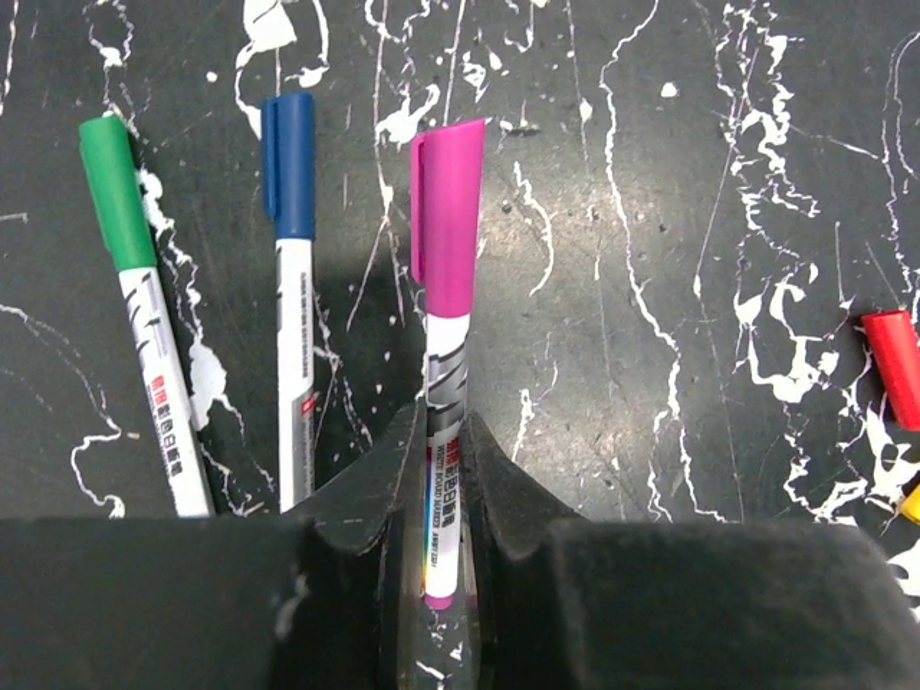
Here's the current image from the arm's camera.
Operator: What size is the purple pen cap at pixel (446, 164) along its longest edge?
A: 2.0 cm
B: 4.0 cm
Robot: B
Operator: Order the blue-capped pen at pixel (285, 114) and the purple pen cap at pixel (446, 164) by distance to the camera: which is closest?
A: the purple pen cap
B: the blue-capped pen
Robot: A
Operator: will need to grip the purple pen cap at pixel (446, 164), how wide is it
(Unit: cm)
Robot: 1.4 cm
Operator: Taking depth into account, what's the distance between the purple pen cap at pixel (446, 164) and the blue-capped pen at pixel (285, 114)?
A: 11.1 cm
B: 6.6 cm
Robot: B
